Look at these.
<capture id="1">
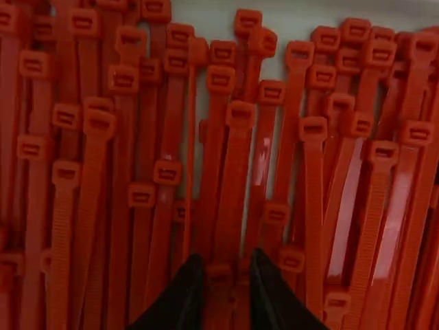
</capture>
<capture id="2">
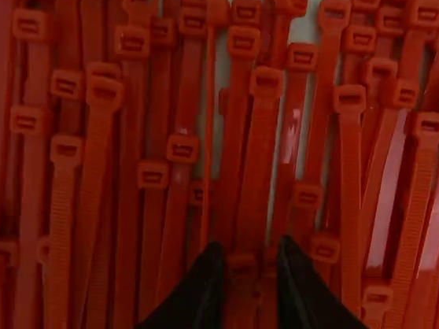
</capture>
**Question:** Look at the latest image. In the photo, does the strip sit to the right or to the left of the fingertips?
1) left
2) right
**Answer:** 1)

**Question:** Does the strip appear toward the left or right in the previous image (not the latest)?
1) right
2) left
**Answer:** 2)

